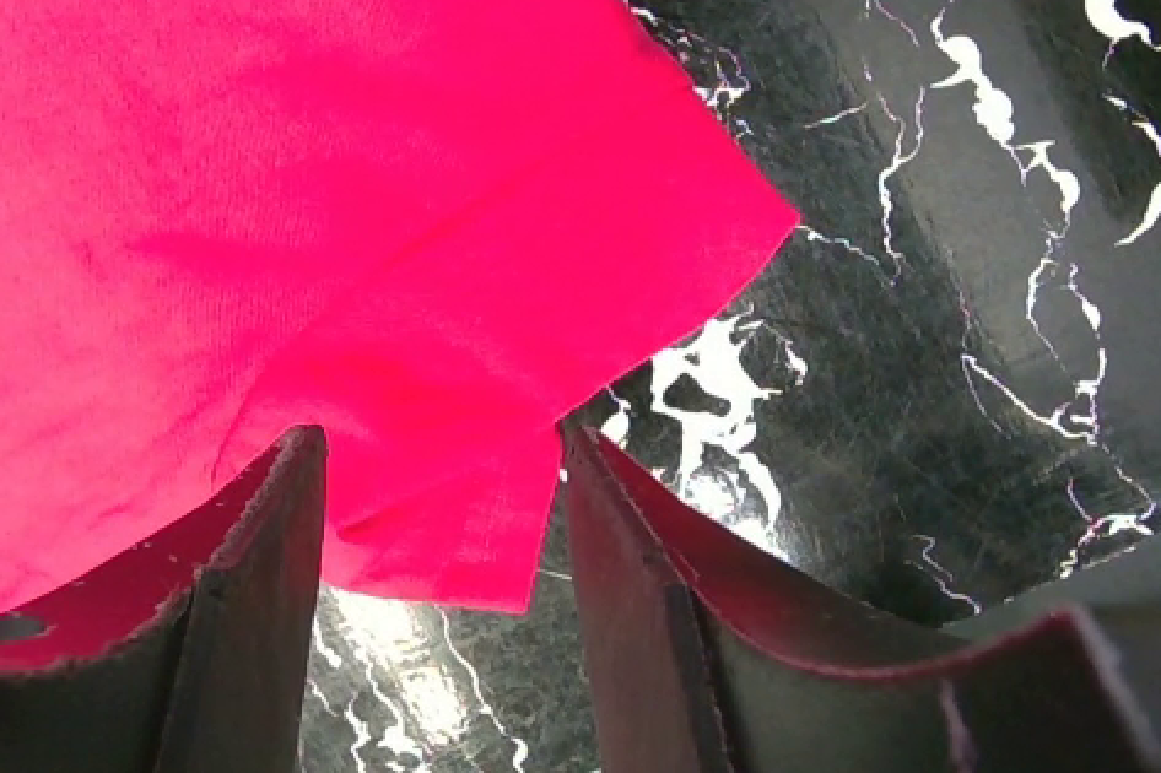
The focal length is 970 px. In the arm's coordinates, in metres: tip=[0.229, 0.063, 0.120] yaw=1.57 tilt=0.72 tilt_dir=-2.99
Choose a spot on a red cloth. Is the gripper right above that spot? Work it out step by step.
Red cloth: pixel (150, 96)
Spot straight below the gripper: (499, 343)
Gap right in the picture ≈ -0.092 m
Gap up in the picture ≈ 0.064 m
Picture right, in the arm's axes = (cos(yaw), sin(yaw)) = (cos(1.57), sin(1.57)) = (0.001, 1.000)
Picture up, in the arm's axes = (-sin(yaw), cos(yaw)) = (-1.000, 0.001)
Move = gap right * picture right + gap up * picture up = -0.092 * (0.001, 1.000) + 0.064 * (-1.000, 0.001) = (-0.064, -0.092) m
Target = tip + move = (0.229, 0.063) + (-0.064, -0.092) = (0.165, -0.029) m
Distance to move = sqrt((-0.064)^2 + (-0.092)^2) = 0.112 m
Lined up (within 0.02 m)? 0.112 >= 0.02, so no
